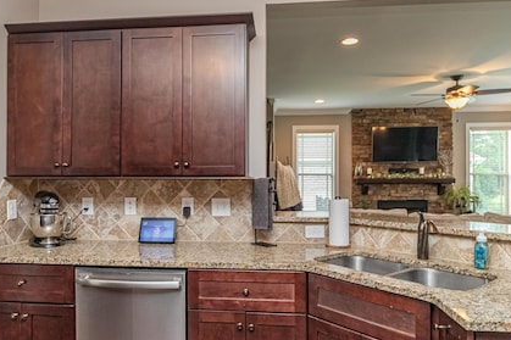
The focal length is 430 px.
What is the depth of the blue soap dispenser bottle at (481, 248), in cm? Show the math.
Opposite edges: (480, 231), (480, 269)
Physical size ≈ 18.8 cm
Size in the image = 269 - 231 = 38 px
Depth = focal length × physical size / size in the image = 430 × 18.8 / 38 = 212.7 cm
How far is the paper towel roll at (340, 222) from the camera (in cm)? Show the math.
Opposite edges: (339, 198), (339, 247)
Physical size ≈ 30.6 cm
Size in the image = 247 - 198 = 49 px
Depth = focal length × physical size / size in the image = 430 × 30.6 / 49 = 268.5 cm
